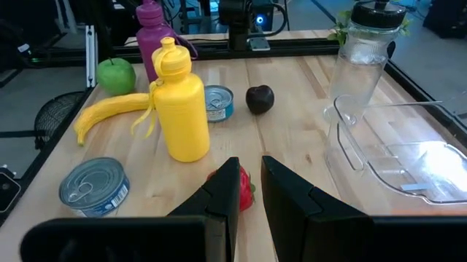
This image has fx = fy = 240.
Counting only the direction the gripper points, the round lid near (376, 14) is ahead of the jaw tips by 260 millimetres.
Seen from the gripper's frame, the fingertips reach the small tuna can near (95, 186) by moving 203 millimetres left, 135 millimetres down and 184 millimetres forward.
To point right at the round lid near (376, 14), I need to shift 185 millimetres right and 91 millimetres up.
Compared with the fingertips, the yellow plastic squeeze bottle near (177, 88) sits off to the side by 82 millimetres left.
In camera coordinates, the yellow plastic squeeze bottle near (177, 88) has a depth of 307 millimetres.
